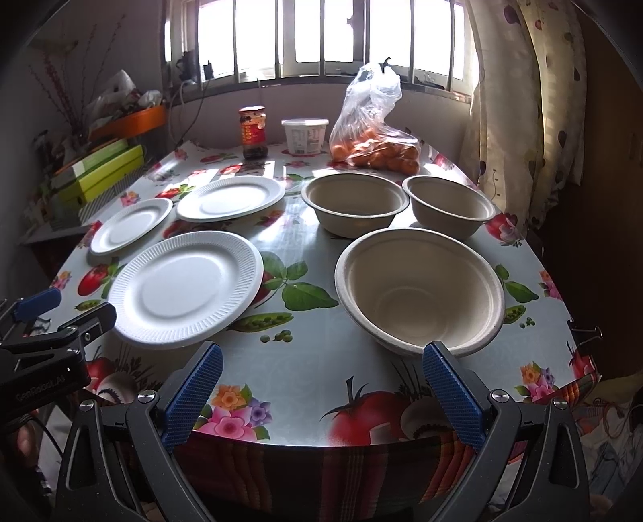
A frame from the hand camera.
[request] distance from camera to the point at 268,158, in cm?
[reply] 56.8 cm
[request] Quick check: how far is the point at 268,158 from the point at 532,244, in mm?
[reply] 811 mm
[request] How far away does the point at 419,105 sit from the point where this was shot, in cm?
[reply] 61.5 cm
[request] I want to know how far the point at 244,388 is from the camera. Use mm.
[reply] 158 mm
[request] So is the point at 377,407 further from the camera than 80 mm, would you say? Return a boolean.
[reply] true
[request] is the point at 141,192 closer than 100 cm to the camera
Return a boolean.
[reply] true
